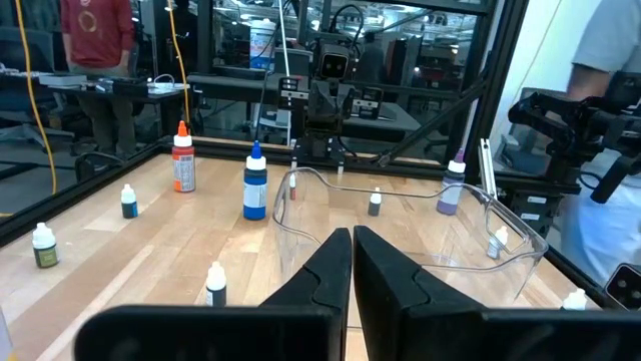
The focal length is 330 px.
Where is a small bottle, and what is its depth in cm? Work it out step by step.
Location: (45, 252)
Endpoints: (40, 222), (48, 267)
Apparent size = sqrt((48 - 40)^2 + (267 - 222)^2) = 46 px
Actual size ≈ 5.0 cm
Depth = focal length * actual size / apparent size = 330 * 5.0 / 46 = 35.9 cm
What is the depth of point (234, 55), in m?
1.370
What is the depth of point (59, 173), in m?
2.703
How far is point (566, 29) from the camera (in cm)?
92.5
